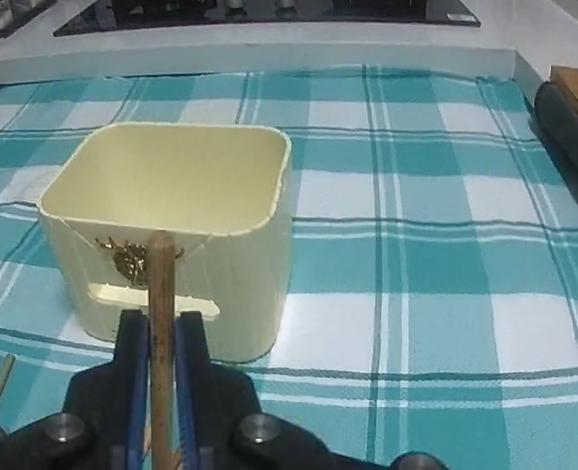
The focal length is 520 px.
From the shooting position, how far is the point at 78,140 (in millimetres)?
625

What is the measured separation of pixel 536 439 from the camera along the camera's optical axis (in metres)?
0.313

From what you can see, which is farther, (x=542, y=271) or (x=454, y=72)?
(x=454, y=72)

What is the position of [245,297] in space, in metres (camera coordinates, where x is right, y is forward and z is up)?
(-0.027, 0.329, -0.040)

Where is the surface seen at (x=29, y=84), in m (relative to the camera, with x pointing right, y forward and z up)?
(-0.429, 0.762, 0.252)

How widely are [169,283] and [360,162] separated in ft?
1.507

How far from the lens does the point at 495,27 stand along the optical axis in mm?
776

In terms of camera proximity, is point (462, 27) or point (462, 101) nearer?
point (462, 101)

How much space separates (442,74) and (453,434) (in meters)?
0.558

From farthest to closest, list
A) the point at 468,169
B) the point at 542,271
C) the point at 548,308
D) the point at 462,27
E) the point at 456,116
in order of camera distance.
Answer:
1. the point at 462,27
2. the point at 456,116
3. the point at 468,169
4. the point at 542,271
5. the point at 548,308

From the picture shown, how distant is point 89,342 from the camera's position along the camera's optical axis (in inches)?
15.03

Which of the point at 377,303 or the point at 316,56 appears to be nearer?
the point at 377,303

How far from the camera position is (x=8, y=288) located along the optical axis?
1.377ft

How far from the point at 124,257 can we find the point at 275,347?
136 millimetres

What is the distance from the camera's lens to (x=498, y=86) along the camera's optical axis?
2.324ft

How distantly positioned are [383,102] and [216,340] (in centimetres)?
44.5

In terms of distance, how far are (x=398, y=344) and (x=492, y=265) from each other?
0.127 meters

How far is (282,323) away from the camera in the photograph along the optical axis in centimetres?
40.1

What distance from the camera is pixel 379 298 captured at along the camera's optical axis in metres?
0.418

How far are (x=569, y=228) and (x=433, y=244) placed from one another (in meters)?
0.161

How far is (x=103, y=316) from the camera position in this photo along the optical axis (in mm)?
364

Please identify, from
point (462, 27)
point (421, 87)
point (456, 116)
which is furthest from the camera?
point (462, 27)

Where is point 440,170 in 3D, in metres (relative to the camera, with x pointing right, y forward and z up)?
(0.170, 0.555, 0.067)
